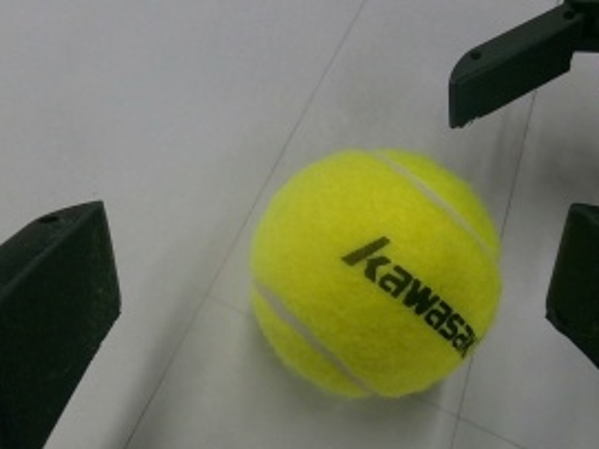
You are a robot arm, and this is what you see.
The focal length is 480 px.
Do you have the yellow tennis ball in sight? Return a boolean. True
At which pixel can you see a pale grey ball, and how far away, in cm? This photo doesn't show any pale grey ball.
